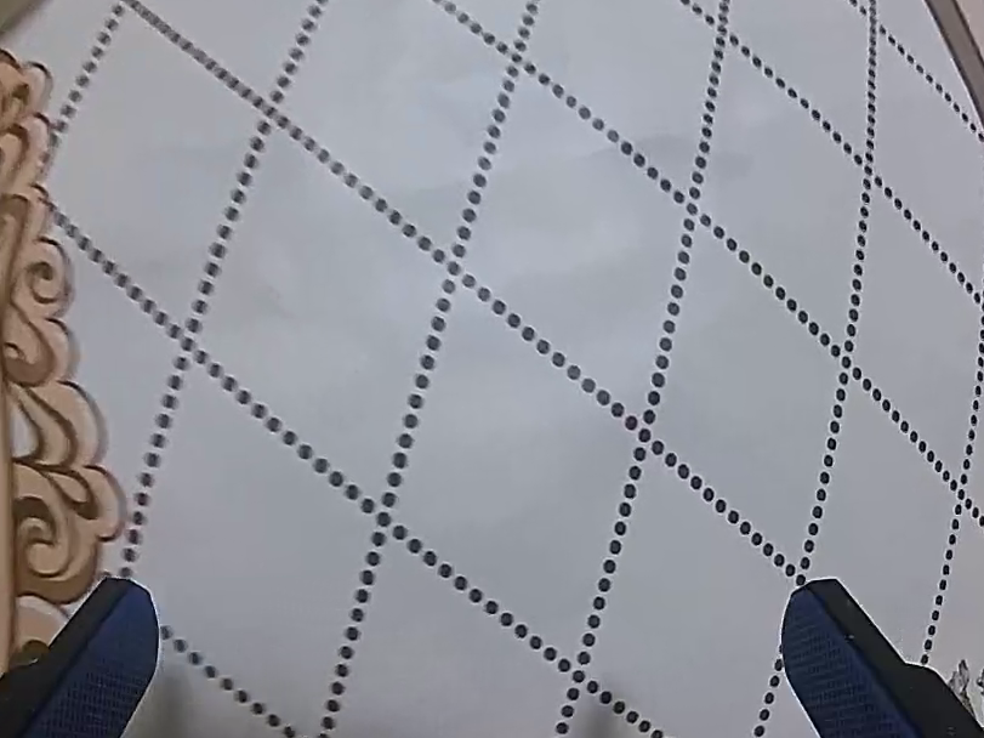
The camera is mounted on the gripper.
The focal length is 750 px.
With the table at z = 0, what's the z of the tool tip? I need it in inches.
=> Around 1.8 inches
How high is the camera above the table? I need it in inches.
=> Around 7.0 inches
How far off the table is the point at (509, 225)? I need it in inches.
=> Around 0.0 inches
